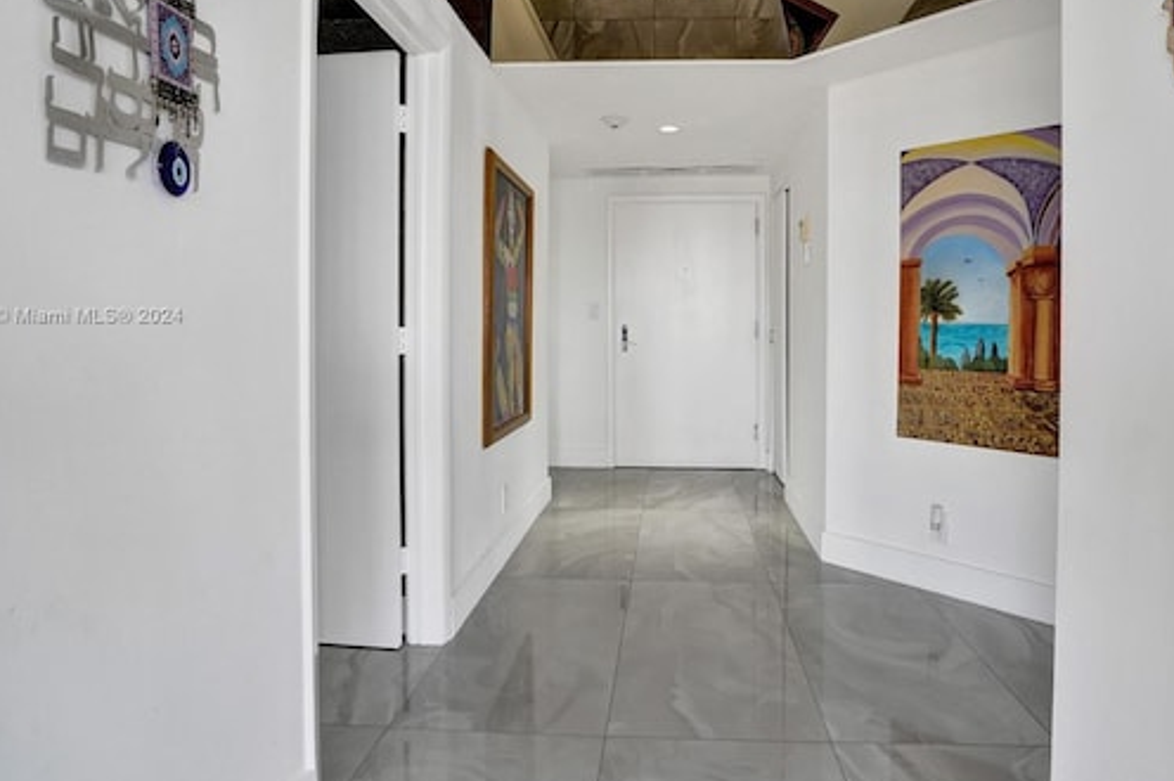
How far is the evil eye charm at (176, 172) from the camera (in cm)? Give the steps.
Opposite edges: (171, 140), (178, 198)
Real span ≈ 9.4 cm
Span in the image = √((178 − 171)² + (198 − 140)²) = 58 px
Focal length ≈ 700 px
Depth = focal length × real span ÷ span in the image = 700 × 9.4 ÷ 58 = 113.4 cm
